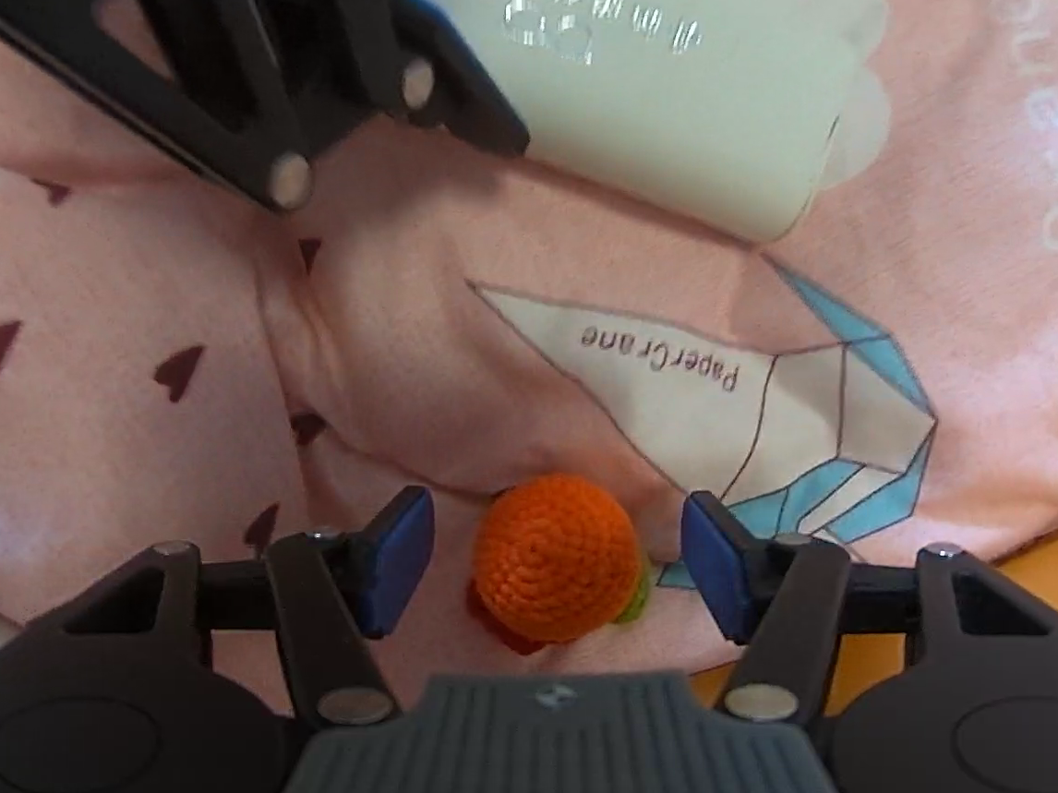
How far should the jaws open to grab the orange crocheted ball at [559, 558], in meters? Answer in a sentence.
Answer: Width-wise, the orange crocheted ball at [559, 558] comes in at 0.042 m.
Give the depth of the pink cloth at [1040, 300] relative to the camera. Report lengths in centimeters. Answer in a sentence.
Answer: In camera coordinates, the pink cloth at [1040, 300] has a depth of 17.0 cm.
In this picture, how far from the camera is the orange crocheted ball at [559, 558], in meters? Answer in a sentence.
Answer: The orange crocheted ball at [559, 558] appears at a camera distance of 0.159 m.
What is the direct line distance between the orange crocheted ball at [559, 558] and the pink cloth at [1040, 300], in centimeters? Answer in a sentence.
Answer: The distance separating the orange crocheted ball at [559, 558] and the pink cloth at [1040, 300] is roughly 15.7 cm.
